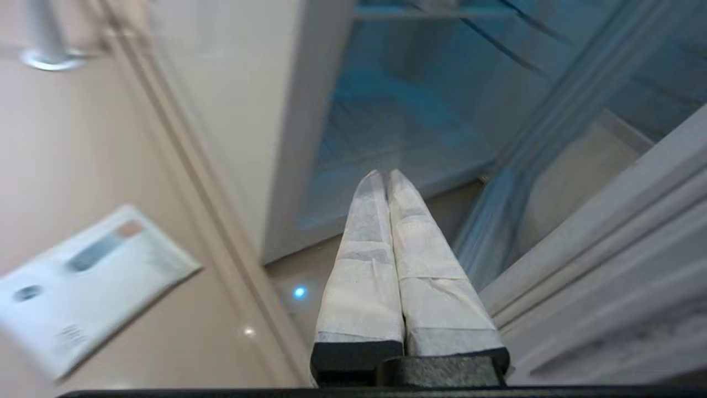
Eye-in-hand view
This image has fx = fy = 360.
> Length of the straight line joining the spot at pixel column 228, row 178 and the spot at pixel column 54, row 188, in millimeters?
Close to 172 mm.
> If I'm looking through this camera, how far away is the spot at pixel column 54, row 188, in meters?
Approximately 0.343 m.
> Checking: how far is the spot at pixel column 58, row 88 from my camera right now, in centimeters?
42.4 cm, roughly.
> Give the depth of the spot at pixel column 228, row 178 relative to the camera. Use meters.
Somewhere near 0.331 m.
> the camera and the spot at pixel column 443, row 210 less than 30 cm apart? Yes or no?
no
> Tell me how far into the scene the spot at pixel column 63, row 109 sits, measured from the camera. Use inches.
Looks like 16.0 in.
